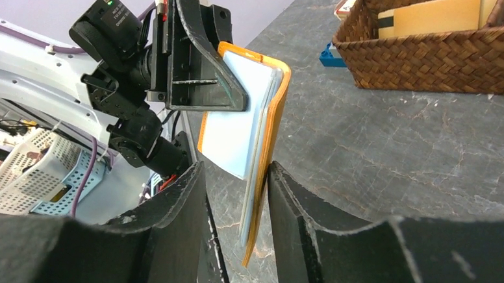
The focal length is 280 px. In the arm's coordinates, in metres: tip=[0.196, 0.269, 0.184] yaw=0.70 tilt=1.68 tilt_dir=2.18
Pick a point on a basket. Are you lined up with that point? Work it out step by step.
Basket: pixel (462, 61)
Where the gripper would land if it went straight down: (359, 270)
Gap right in the image: about 0.154 m
Gap up in the image: about 0.127 m
Image right, in the arm's axes = (cos(yaw), sin(yaw)) = (cos(0.70), sin(0.70)) = (0.765, 0.644)
Image up, in the arm's axes = (-sin(yaw), cos(yaw)) = (-0.644, 0.765)
Move = gap right * image right + gap up * image up = 0.154 * (0.765, 0.644) + 0.127 * (-0.644, 0.765) = (0.036, 0.196) m
New position = tip + move = (0.196, 0.269) + (0.036, 0.196) = (0.232, 0.465) m
Distance to move = sqrt(0.036^2 + 0.196^2) = 0.199 m
Lined up (within 0.02 m)? 0.199 >= 0.02, so no
